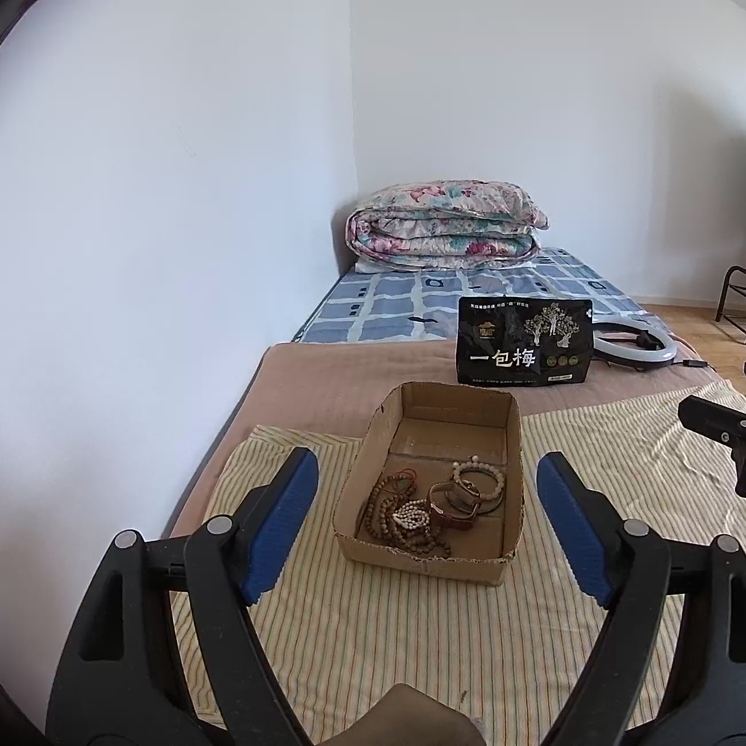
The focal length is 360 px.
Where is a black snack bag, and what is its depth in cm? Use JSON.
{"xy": [509, 340], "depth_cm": 56.7}
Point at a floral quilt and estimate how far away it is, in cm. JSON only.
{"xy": [436, 224], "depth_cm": 120.3}
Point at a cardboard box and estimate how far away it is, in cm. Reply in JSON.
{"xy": [423, 428], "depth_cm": 49.4}
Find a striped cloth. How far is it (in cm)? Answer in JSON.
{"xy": [344, 630], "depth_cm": 25.1}
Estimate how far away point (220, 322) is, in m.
0.517
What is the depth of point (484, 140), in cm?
144.0
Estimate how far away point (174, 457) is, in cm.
38.2
